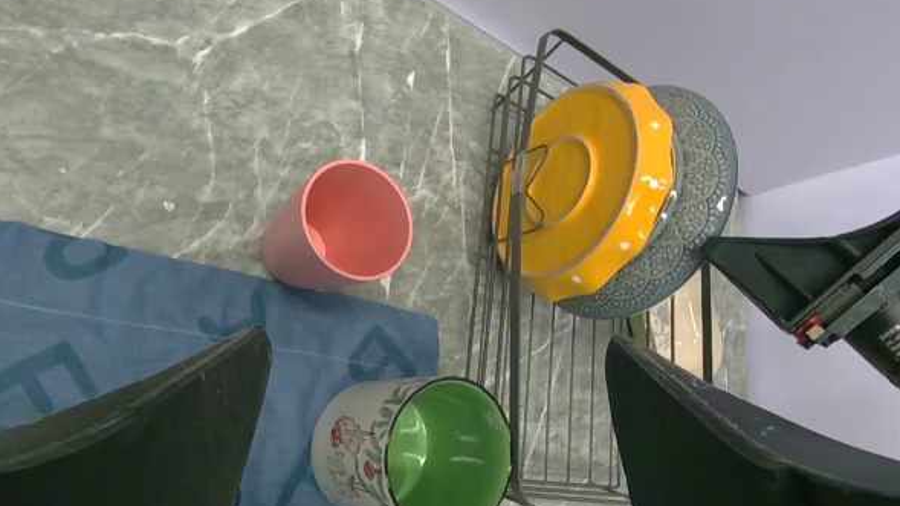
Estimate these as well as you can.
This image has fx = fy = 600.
The grey patterned plate near 670,259 is located 35.3 cm from the end effector's fingertips.
The distance separating the pink cup near 341,233 from the fingertips is 31.1 cm.
